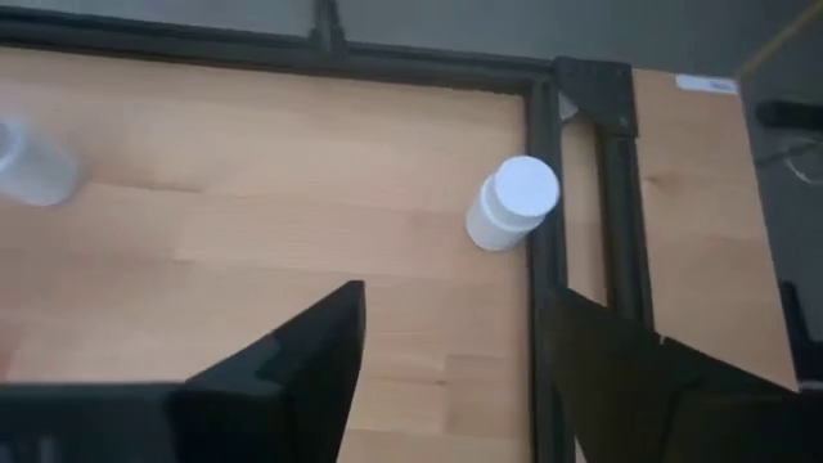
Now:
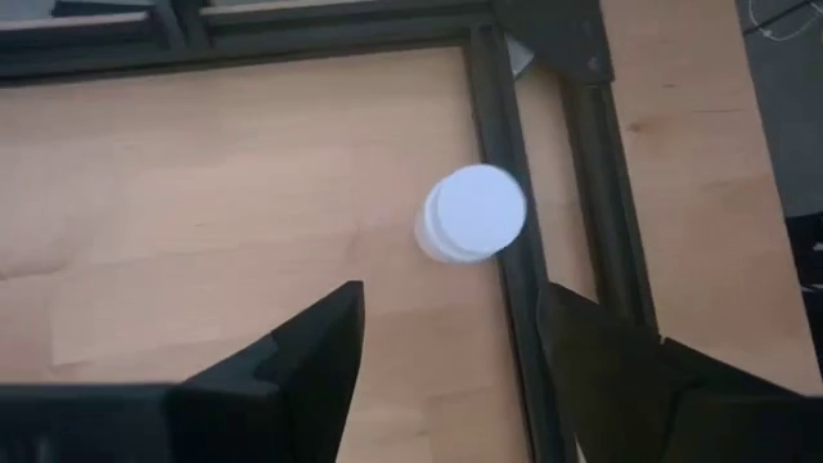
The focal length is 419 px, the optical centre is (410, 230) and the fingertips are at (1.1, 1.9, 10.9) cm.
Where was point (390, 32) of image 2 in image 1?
[474, 75]
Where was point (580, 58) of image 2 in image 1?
[613, 115]
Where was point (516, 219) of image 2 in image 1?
[551, 197]
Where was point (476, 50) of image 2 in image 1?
[535, 98]
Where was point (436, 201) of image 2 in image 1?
[493, 183]
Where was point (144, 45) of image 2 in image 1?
[297, 51]
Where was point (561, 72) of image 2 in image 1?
[597, 123]
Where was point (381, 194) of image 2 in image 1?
[443, 189]
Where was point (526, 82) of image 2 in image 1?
[570, 127]
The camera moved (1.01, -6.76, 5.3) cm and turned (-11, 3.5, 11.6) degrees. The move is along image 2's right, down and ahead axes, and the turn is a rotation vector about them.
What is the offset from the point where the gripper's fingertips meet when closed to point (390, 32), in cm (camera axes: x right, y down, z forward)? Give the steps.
Match in image 1: (474, 75)
Lens distortion: small
Corrected for the turn = (474, 75) rotated by (11, -3.5, -11.6) degrees = (409, -31)
Shift in y = -31 - 32 = -63 px
Pixels from centre = -31 - 230 = -261 px
Depth = (focal length * move down - pixels from centre * move ahead) / shift = (419 * (-6.76) - (-261) * 5.3) / (-63) = (-2832.44 - (-1383.3)) / (-63) = -1449.14 / (-63) = 23.0 cm
Right of the camera = (x - centre x) * depth / focal length = (390 - 410) * 23.0 / 419 = -1.1 cm
Down from the camera = (y - centre y) * depth / focal length = (32 - 230) * 23.0 / 419 = -10.9 cm
From the fingertips = (right, down, depth) - fingertips = (-1.1, -10.9, 23.0) - (1.1, 1.9, 10.9) = (-2.2, -12.8, 12.1) cm
Between the fingers? no
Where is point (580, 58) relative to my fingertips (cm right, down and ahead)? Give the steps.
Match in image 1: (613, 115)
Lens distortion: small
Corrected for the turn = (613, 115) rotated by (11, -3.5, -11.6) degrees = (561, -12)
Shift in y = -12 - 58 = -70 px
Pixels from centre = -12 - 230 = -242 px
Depth = (focal length * move down - pixels from centre * move ahead) / shift = (419 * (-6.76) - (-242) * 5.3) / (-70) = (-2832.44 - (-1282.6)) / (-70) = -1549.84 / (-70) = 22.1 cm
Right of the camera = (x - centre x) * depth / focal length = (580 - 410) * 22.1 / 419 = 9.0 cm
Down from the camera = (y - centre y) * depth / focal length = (58 - 230) * 22.1 / 419 = -9.1 cm
From the fingertips = (right, down, depth) - fingertips = (9.0, -9.1, 22.1) - (1.1, 1.9, 10.9) = (7.9, -11.0, 11.2) cm
Between the fingers? no
